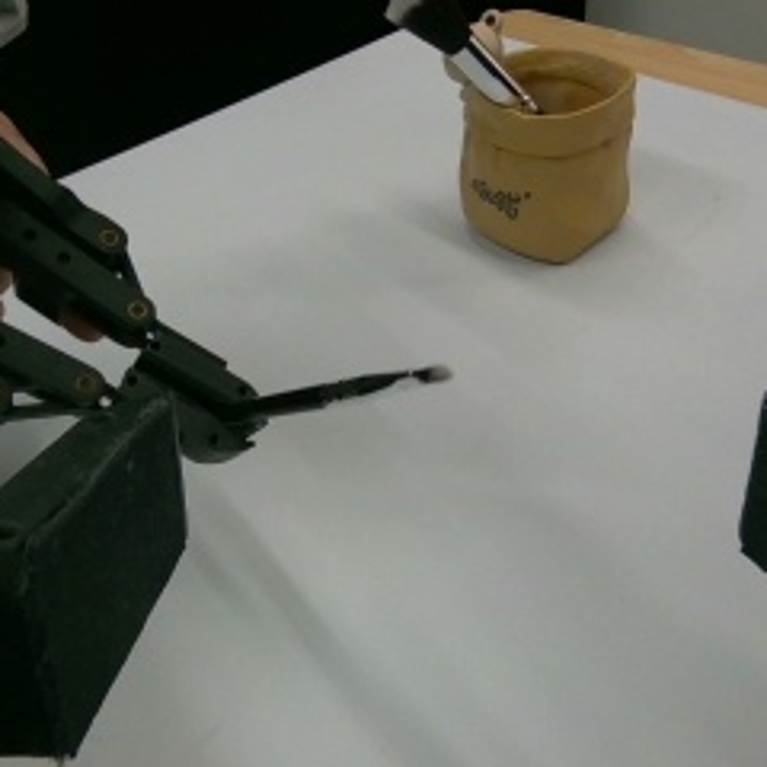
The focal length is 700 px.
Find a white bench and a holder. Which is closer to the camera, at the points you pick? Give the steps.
White bench: pixel (621, 449), depth ≈ 25.9 cm
Holder: pixel (544, 151), depth ≈ 30.0 cm
Comparison: 25.9 < 30.0
Closer to the camera: white bench
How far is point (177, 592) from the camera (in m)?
0.246
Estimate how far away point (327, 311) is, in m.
0.344
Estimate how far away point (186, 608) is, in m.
0.240
